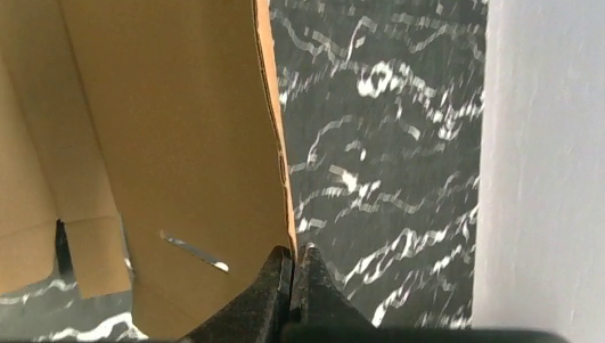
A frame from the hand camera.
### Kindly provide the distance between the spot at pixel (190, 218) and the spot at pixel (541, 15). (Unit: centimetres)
46.1

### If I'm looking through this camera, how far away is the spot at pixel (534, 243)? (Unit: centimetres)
53.7

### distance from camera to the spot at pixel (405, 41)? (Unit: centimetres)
43.6

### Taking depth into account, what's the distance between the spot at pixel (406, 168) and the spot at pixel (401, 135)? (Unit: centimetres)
3.2

